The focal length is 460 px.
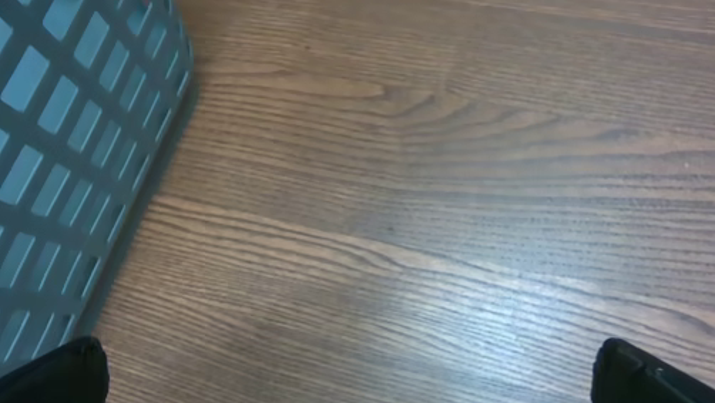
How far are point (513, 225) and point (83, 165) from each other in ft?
0.88

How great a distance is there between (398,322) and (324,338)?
0.165 feet

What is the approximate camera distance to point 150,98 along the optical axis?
283 mm

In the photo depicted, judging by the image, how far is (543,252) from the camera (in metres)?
0.32

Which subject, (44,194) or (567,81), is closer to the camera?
(44,194)

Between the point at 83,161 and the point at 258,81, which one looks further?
the point at 258,81

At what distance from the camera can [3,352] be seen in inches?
8.67

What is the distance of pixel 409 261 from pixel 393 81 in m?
0.14

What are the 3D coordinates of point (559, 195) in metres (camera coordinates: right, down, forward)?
(0.141, -0.004, 0.327)

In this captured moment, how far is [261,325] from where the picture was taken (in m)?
0.31

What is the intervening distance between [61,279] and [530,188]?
0.990 ft

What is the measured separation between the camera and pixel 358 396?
0.30 metres

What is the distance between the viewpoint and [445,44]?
0.37 m

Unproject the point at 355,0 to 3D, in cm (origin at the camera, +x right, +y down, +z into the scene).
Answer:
(-0.2, -17.0, 39.1)

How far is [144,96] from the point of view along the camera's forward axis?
275 millimetres

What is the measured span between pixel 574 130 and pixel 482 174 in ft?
0.25

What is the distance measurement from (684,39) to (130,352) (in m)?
0.47

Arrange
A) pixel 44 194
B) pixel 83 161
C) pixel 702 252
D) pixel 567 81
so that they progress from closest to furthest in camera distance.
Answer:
pixel 44 194 < pixel 83 161 < pixel 702 252 < pixel 567 81

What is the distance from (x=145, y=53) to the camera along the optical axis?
0.867 ft

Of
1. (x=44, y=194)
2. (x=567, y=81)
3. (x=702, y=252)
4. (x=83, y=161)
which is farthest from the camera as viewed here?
(x=567, y=81)

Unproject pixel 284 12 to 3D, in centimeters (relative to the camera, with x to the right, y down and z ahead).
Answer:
(-6.3, -16.2, 39.3)

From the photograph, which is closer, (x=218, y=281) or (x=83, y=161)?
(x=83, y=161)

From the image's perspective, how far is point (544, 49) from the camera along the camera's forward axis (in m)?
0.36
